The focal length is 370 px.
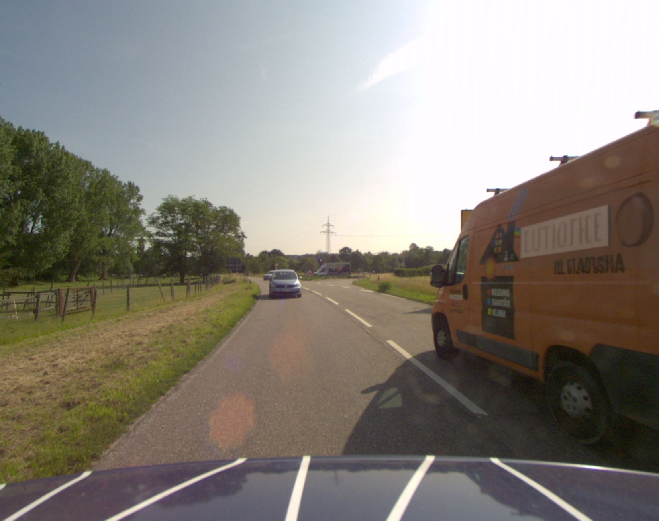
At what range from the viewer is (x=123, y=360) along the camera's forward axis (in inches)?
263

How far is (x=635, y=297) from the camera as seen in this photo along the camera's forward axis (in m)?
2.59

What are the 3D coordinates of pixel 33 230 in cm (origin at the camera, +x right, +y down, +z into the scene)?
(-6459, -650, 7537)

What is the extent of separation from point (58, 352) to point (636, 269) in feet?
34.4

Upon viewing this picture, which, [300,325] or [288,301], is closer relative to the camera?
[300,325]

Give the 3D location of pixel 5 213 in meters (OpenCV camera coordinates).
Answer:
(-55.41, -7.99, 59.09)

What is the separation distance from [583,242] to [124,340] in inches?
363

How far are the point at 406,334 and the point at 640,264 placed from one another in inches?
270

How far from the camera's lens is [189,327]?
33.9 ft

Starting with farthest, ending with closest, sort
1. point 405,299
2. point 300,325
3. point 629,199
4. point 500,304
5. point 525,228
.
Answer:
point 405,299 > point 300,325 > point 500,304 > point 525,228 > point 629,199

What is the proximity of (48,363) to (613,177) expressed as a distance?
29.7 feet

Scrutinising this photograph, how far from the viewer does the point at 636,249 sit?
103 inches

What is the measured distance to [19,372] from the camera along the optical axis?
655 cm

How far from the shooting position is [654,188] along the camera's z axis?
254 cm

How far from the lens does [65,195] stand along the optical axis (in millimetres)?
73154

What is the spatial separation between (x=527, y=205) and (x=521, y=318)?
3.89 ft

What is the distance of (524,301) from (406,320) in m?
7.93

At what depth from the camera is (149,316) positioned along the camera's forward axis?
15631 millimetres

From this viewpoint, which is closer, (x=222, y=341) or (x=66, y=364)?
(x=66, y=364)

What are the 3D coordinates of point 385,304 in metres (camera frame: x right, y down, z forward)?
(2.43, 2.01, 16.77)

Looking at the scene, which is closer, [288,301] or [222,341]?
[222,341]

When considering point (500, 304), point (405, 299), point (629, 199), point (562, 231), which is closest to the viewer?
point (629, 199)

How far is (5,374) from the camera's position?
6.47 metres
